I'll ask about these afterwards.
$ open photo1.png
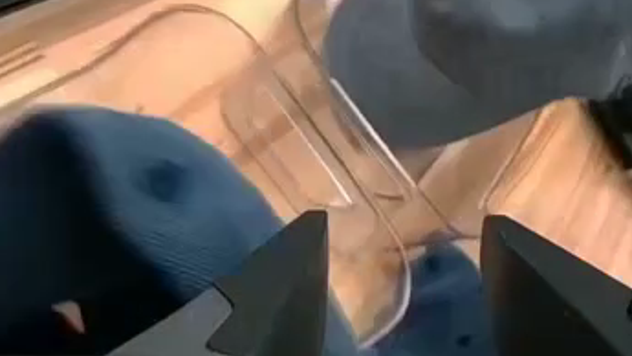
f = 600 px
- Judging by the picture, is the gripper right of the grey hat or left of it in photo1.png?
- Left
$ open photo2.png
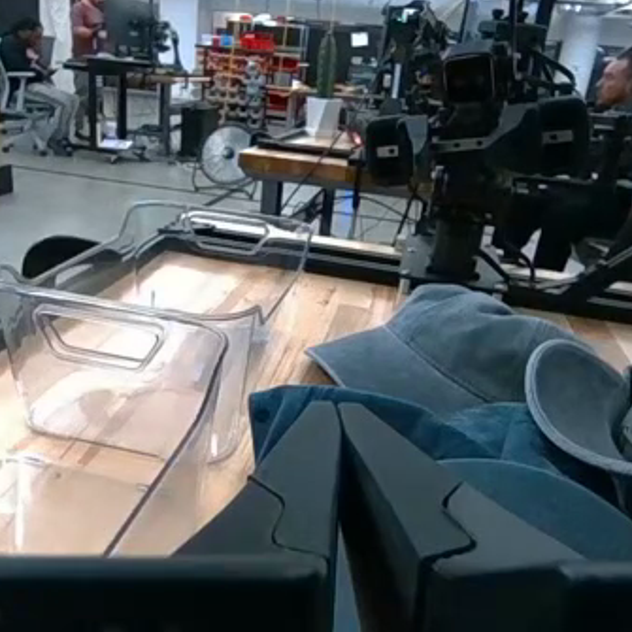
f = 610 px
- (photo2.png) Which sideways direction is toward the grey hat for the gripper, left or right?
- Right
